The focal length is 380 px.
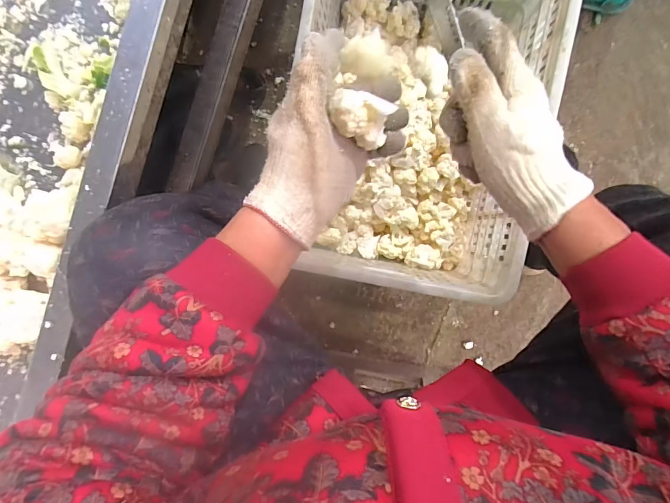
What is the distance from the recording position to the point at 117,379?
24.9 cm

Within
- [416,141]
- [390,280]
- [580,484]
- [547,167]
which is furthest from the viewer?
[416,141]

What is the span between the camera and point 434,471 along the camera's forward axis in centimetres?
18.7

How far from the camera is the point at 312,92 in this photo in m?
0.28

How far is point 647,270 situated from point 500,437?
15.5cm

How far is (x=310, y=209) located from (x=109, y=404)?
18.7 cm

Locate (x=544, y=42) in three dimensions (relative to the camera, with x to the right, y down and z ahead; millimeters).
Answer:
(303, -302, 553)

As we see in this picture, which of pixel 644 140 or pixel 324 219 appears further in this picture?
pixel 644 140

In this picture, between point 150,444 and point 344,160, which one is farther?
point 344,160

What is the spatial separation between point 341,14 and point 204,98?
32.4 cm

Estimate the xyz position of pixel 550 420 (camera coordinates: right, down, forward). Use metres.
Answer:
(0.192, 0.151, 0.342)

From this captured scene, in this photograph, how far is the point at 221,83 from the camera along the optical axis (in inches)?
22.39

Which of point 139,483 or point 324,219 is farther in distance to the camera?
point 324,219

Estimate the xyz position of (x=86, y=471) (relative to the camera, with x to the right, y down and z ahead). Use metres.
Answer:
(-0.145, 0.128, 0.223)

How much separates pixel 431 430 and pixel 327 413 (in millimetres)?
147

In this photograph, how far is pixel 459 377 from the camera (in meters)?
0.38

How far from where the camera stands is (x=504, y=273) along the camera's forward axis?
0.53 metres

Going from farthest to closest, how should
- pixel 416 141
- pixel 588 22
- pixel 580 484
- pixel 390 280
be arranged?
pixel 588 22 > pixel 416 141 > pixel 390 280 > pixel 580 484

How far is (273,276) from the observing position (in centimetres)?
30.1

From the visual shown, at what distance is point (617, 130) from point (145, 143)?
83.5 centimetres

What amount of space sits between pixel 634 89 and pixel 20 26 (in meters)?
0.99

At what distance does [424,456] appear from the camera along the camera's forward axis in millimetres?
193

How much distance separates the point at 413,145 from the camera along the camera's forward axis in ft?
2.08
